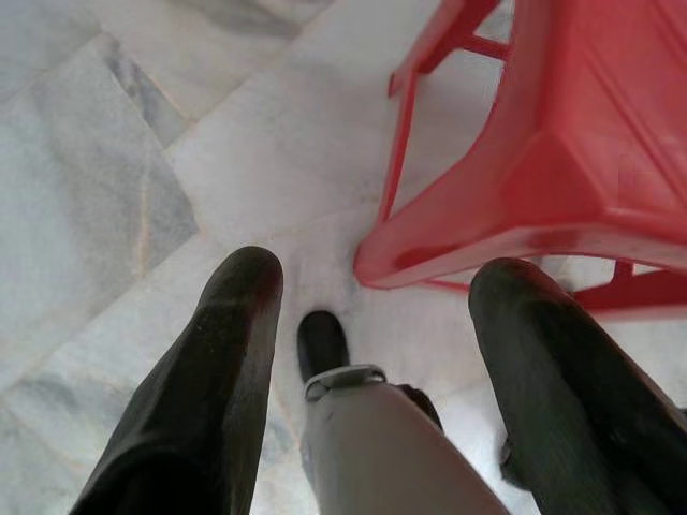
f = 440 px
i need the depth for the surface at (494, 460)
Roughly 25.3 in

What's the z-distance of the surface at (30, 143) from the camera?
Roughly 24.7 in

What distance separates the surface at (243, 157) from the camera?
Roughly 25.3 in

Find the distance between the surface at (96, 249) and the camera.
Roughly 24.6 in

